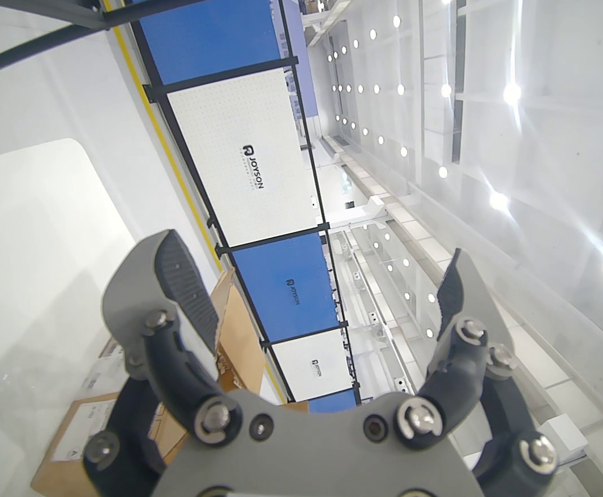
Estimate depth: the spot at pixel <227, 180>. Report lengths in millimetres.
2660
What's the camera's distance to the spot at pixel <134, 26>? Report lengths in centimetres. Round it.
199
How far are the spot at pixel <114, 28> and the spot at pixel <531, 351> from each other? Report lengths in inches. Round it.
284
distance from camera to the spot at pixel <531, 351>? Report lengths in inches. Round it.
184
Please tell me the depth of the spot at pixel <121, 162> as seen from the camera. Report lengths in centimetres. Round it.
174
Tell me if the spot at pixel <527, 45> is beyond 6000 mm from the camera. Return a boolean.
False
